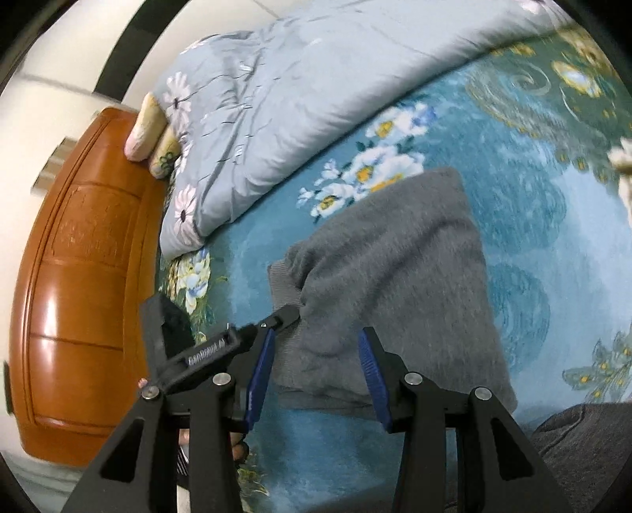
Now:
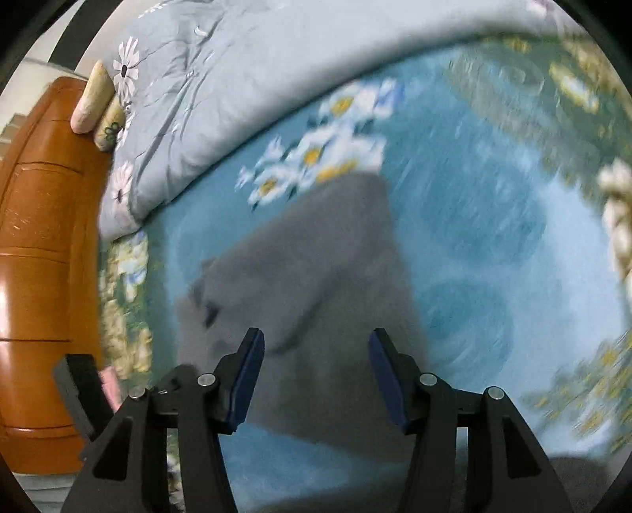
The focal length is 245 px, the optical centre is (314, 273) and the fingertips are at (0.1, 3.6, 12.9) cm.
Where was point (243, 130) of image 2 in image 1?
[301, 154]
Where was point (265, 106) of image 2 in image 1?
[318, 132]
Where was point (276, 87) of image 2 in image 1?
[327, 115]
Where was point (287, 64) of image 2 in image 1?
[334, 95]
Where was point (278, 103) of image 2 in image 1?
[330, 130]
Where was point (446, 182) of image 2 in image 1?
[477, 183]
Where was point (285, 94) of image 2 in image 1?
[335, 121]
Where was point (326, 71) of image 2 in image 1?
[367, 100]
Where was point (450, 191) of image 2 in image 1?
[482, 190]
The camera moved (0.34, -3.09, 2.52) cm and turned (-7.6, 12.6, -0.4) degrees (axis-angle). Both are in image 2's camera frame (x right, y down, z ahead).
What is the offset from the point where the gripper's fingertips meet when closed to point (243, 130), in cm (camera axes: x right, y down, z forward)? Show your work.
In image 1: (301, 154)
Lens distortion: too large to triangulate
Estimated depth: about 23.2 cm
Right of the camera: about -8.0 cm
Down from the camera: about -16.1 cm
From the fingertips = (right, down, depth) - fingertips = (-8.0, -16.1, 23.2) - (0.1, 3.6, 12.9) = (-8.1, -19.7, 10.3) cm
Would closing now pinch that exact spot? no
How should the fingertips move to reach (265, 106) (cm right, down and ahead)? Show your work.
In image 1: (318, 132)
Lens distortion: too large to triangulate
Estimated depth: about 21.1 cm
Right of the camera: about -5.2 cm
Down from the camera: about -17.7 cm
From the fingertips = (right, down, depth) - fingertips = (-5.2, -17.7, 21.1) - (0.1, 3.6, 12.9) = (-5.3, -21.3, 8.2) cm
Would closing now pinch that exact spot? no
